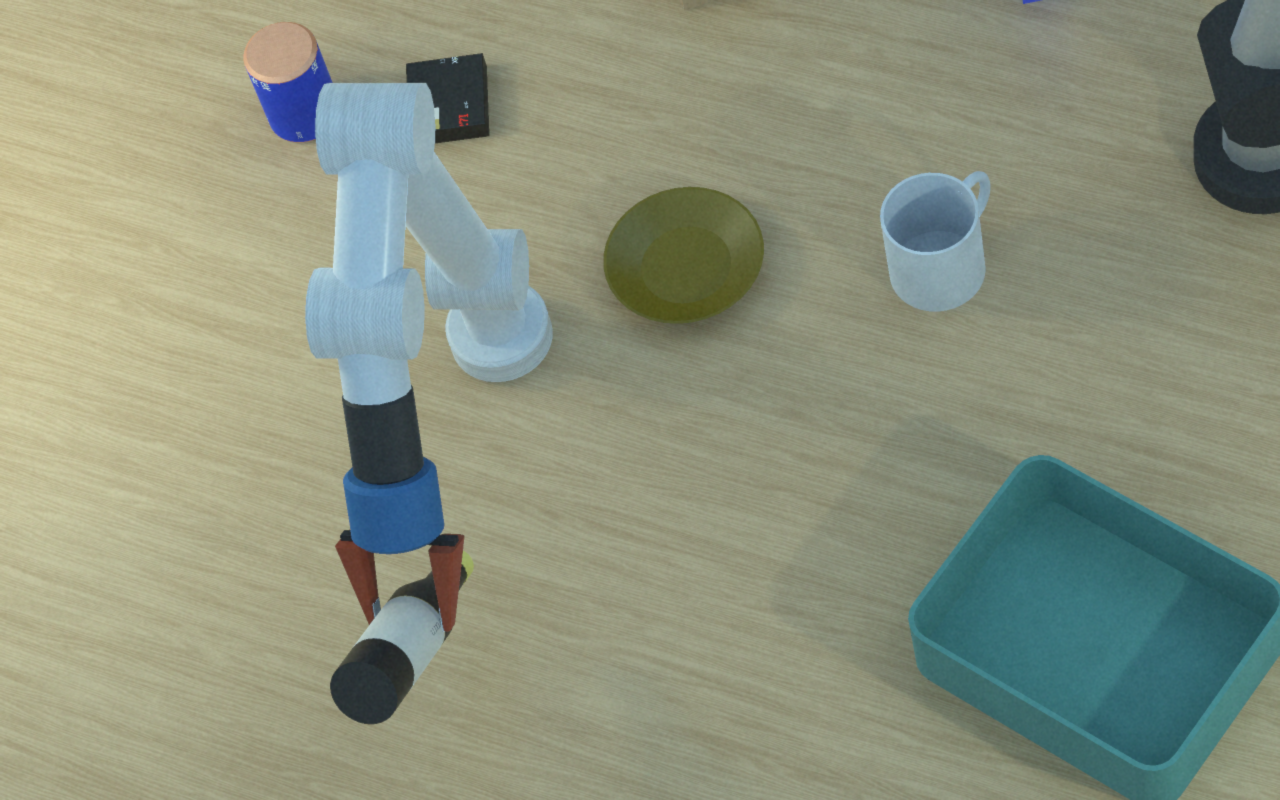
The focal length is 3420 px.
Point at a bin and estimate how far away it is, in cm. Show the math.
Position in the image: (1097, 629)
Opposite edges: (958, 544), (1239, 711)
Apparent span = √((1239 - 958)² + (711 - 544)²) = 327 px
Real span ≈ 28.2 cm
Depth = focal length × real span / apparent span = 3420 × 28.2 / 327 = 294.9 cm
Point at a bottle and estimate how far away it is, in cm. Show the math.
Position in the image: (392, 652)
Opposite edges: (368, 628), (424, 669)
Apparent span = √((424 - 368)² + (669 - 628)²) = 69 px
Real span ≈ 5.9 cm
Depth = focal length × real span / apparent span = 3420 × 5.9 / 69 = 292.4 cm
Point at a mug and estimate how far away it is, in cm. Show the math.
Position in the image: (935, 239)
Opposite edges: (935, 173), (935, 310)
Apparent span = 310 - 173 = 137 px
Real span ≈ 12.8 cm
Depth = focal length × real span / apparent span = 3420 × 12.8 / 137 = 319.5 cm
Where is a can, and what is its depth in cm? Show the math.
Position in the image: (287, 78)
Opposite edges: (258, 96), (326, 67)
Apparent span = √((326 - 258)² + (96 - 67)²) = 74 px
Real span ≈ 7.2 cm
Depth = focal length × real span / apparent span = 3420 × 7.2 / 74 = 332.8 cm
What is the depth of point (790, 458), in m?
3.15
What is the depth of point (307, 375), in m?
3.28
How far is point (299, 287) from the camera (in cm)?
333.0
